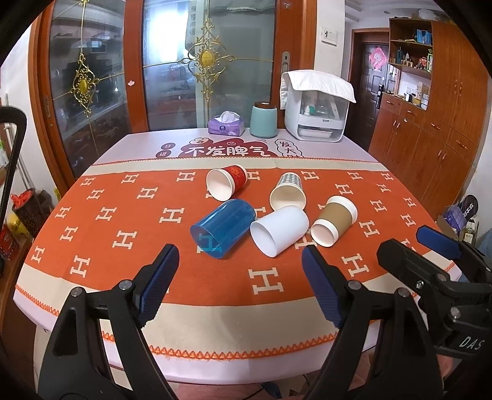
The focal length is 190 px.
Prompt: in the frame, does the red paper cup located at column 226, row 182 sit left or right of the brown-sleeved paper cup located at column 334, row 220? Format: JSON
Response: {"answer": "left"}

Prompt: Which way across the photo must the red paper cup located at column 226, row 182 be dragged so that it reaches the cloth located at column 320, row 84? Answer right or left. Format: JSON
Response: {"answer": "right"}

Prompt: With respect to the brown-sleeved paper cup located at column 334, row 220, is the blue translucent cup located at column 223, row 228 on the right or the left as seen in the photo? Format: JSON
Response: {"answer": "left"}

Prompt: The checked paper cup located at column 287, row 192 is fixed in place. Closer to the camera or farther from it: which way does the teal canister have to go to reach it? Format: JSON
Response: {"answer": "closer"}

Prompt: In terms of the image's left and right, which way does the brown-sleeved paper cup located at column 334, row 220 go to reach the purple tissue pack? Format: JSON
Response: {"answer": "left"}

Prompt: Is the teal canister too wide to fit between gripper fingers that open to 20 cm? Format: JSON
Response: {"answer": false}

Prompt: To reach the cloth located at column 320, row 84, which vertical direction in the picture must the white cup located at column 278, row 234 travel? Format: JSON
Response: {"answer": "up"}

